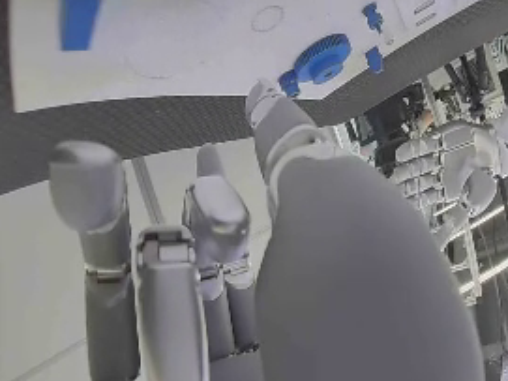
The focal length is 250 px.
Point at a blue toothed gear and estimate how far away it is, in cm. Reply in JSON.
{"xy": [323, 60], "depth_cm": 23.2}
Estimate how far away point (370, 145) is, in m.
2.33
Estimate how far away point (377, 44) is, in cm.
28.3
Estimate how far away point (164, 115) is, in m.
0.23
